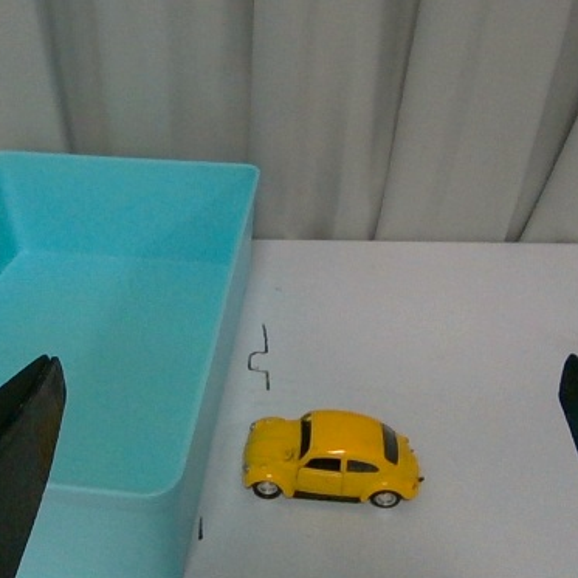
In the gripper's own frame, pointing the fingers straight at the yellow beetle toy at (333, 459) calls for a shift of 4.1 centimeters to the right and 22.1 centimeters down.
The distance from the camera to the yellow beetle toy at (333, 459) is 35.3 centimeters.
